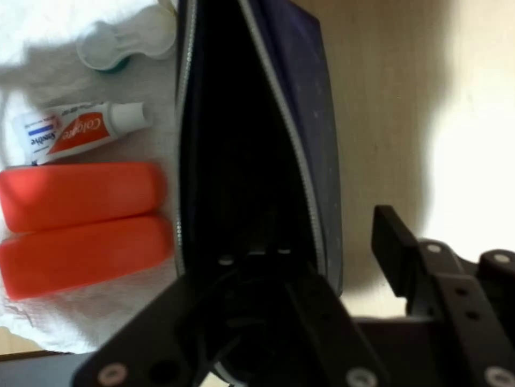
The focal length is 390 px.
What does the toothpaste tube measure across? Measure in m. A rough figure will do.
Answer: 0.03
